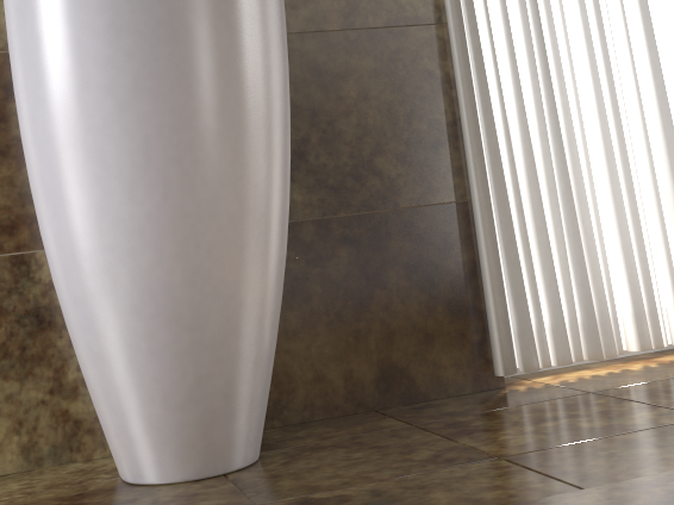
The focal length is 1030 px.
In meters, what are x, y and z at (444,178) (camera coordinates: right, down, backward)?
(0.21, -0.15, -2.03)

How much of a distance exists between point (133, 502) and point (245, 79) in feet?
1.97

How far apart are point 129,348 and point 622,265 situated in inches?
40.7

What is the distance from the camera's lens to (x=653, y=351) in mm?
2282

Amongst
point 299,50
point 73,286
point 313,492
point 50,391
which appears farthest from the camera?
point 299,50

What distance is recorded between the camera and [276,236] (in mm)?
1587

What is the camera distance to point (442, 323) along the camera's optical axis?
202 centimetres

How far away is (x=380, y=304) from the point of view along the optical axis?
1.98 metres

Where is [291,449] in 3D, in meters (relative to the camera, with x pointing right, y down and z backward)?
(-0.07, 0.30, -1.70)

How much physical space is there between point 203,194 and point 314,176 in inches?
19.9

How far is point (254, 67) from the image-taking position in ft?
4.98

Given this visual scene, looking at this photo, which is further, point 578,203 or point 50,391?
point 578,203

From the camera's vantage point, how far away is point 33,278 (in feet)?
5.93

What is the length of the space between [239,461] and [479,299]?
649mm

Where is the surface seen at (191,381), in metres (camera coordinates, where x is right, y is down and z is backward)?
(-0.21, 0.18, -1.52)

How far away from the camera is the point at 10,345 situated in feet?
5.89

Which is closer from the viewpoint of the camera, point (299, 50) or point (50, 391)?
point (50, 391)

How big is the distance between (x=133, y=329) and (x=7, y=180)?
1.56 ft

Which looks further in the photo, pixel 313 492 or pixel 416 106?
pixel 416 106

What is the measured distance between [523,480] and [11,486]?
819 millimetres

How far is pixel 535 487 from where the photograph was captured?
4.22 feet

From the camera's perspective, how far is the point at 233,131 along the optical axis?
58.8 inches

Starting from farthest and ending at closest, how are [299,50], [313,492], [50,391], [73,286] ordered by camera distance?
1. [299,50]
2. [50,391]
3. [73,286]
4. [313,492]
